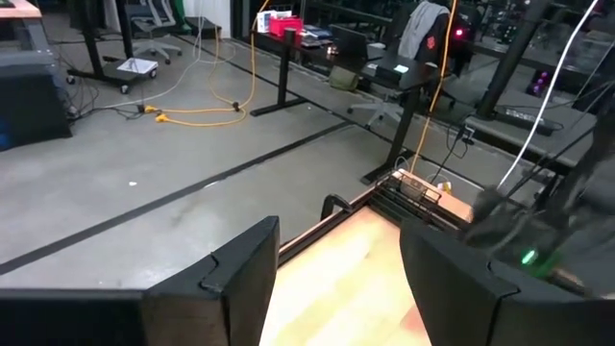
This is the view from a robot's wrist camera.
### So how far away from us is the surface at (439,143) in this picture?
3.138 meters

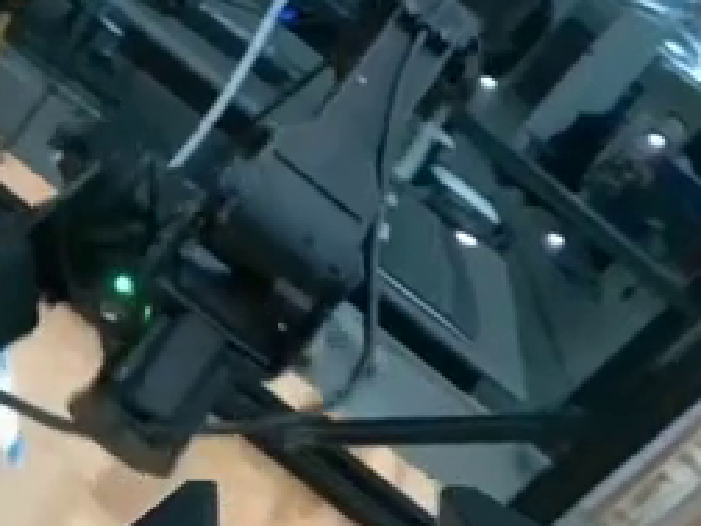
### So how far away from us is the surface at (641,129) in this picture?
3.658 meters

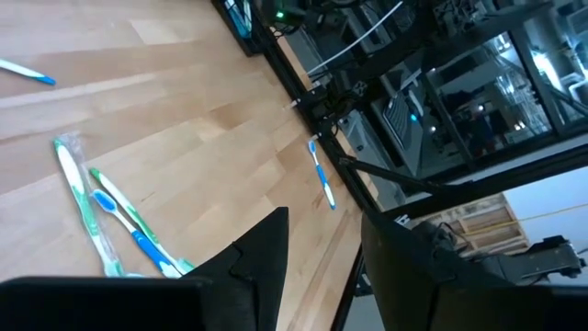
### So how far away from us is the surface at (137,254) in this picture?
0.358 meters

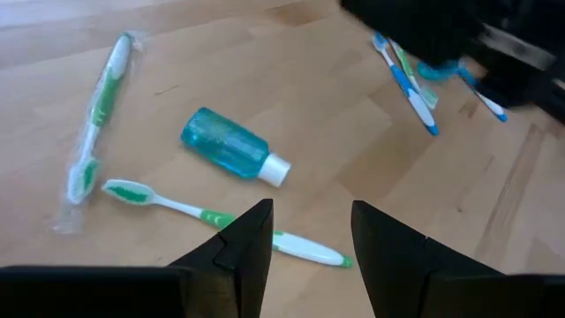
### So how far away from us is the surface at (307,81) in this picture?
0.332 meters

